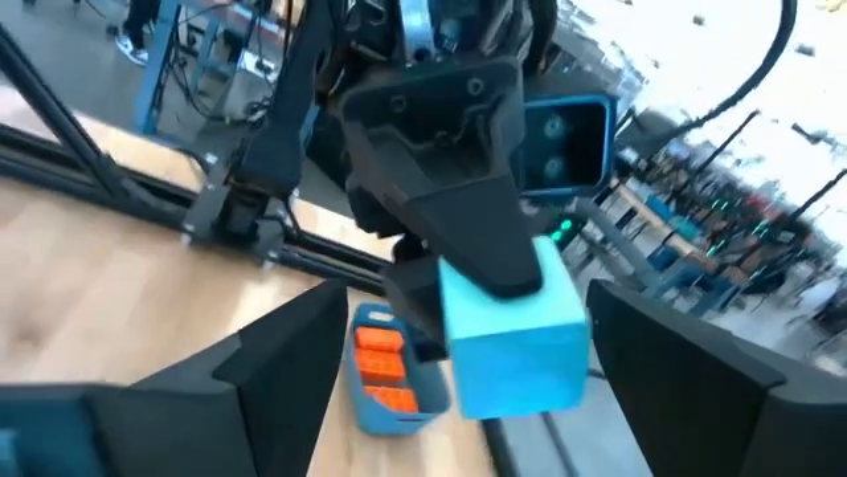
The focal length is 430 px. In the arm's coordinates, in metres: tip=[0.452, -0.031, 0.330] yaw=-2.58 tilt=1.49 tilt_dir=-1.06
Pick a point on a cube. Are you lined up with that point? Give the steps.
Cube: pixel (515, 337)
Spot straight below the gripper: (462, 307)
Gap right in the image: about 0.009 m
Gap up in the image: about -0.014 m
Image right, in the arm's axes = (cos(yaw), sin(yaw)) = (cos(-2.58), sin(-2.58)) = (-0.846, -0.533)
Image up, in the arm's axes = (-sin(yaw), cos(yaw)) = (0.533, -0.846)
Move = gap right * image right + gap up * image up = 0.009 * (-0.846, -0.533) + (-0.014) * (0.533, -0.846) = (-0.015, 0.007) m
Goal = tip + move = (0.452, -0.031) + (-0.015, 0.007) = (0.437, -0.024) m
Length of the move = sqrt((-0.015)^2 + 0.007^2) = 0.017 m
Lined up (within 0.02 m)? 0.017 < 0.02, so yes
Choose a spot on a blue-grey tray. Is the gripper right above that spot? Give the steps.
Blue-grey tray: pixel (399, 419)
Spot straight below the gripper: (462, 307)
Gap right in the image: about 0.122 m, ignoring height (the point only appears left of the landing spot because of the viewpoint)
Gap up in the image: about 0.231 m, ignoring height (the point only appears below the landing spot because of the viewpoint)
Image right, in the arm's axes = (cos(yaw), sin(yaw)) = (cos(-2.58), sin(-2.58)) = (-0.846, -0.533)
Image up, in the arm's axes = (-sin(yaw), cos(yaw)) = (0.533, -0.846)
Move = gap right * image right + gap up * image up = 0.122 * (-0.846, -0.533) + 0.231 * (0.533, -0.846) = (0.020, -0.260) m
Goal = tip + move = (0.452, -0.031) + (0.020, -0.260) = (0.472, -0.291) m
Length of the move = sqrt(0.020^2 + (-0.260)^2) = 0.261 m
Lined up (within 0.02 m)? 0.261 >= 0.02, so no
